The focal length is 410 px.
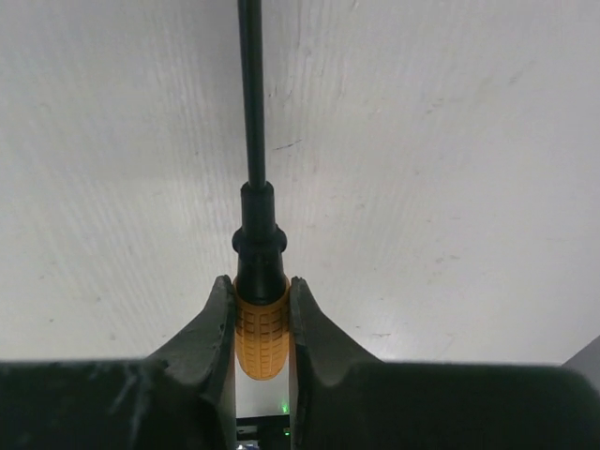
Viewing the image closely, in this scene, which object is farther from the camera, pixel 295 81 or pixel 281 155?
pixel 281 155

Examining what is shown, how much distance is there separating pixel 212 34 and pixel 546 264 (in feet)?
0.833

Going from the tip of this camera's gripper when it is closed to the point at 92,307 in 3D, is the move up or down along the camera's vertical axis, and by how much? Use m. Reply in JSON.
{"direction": "down", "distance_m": 0.033}

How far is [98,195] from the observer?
0.606ft

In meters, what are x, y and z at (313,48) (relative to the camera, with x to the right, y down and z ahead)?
(0.005, -0.065, 0.150)

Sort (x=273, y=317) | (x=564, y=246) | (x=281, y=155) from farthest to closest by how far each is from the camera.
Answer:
(x=564, y=246), (x=281, y=155), (x=273, y=317)

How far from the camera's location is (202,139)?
0.171 m

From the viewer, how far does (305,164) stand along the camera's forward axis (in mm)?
189

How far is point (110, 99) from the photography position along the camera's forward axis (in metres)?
0.152

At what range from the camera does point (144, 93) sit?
153 millimetres

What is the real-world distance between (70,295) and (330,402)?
0.825 ft

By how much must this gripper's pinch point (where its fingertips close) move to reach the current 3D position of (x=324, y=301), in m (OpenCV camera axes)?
(0.029, 0.033, 0.127)

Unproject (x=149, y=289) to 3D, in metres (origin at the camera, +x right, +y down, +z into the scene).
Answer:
(-0.093, 0.040, 0.242)

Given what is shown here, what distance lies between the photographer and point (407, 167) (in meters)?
0.199

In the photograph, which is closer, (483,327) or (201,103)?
(201,103)

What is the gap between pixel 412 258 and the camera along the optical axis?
0.252m

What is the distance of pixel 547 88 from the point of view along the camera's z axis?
17.8 centimetres

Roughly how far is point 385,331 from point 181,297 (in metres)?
0.160

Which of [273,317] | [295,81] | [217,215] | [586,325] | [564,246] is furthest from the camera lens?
[586,325]

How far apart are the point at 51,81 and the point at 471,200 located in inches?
8.01

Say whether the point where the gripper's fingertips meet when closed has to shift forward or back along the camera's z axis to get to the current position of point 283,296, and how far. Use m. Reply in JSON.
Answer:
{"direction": "back", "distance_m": 0.030}

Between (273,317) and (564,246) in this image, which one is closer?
(273,317)

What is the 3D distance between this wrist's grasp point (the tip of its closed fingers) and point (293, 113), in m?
0.070

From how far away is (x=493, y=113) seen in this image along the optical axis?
183mm

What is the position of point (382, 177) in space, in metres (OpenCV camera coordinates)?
(0.040, -0.023, 0.201)

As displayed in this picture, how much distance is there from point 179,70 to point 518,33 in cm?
12.9

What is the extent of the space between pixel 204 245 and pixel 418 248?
0.412ft
